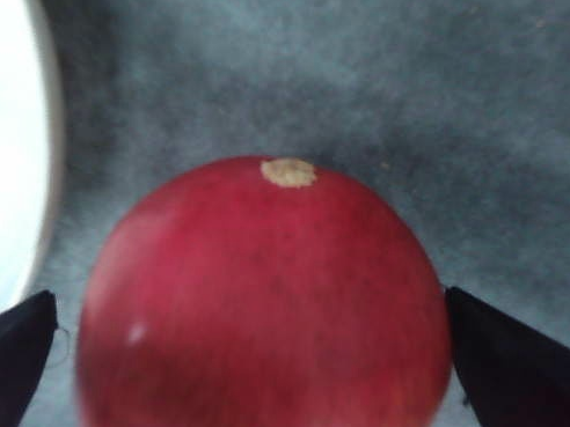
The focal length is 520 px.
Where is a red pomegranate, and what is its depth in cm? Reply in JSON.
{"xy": [264, 322], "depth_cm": 8.4}
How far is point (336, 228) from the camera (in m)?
0.096
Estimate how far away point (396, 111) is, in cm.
13.7
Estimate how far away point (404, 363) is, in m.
0.087
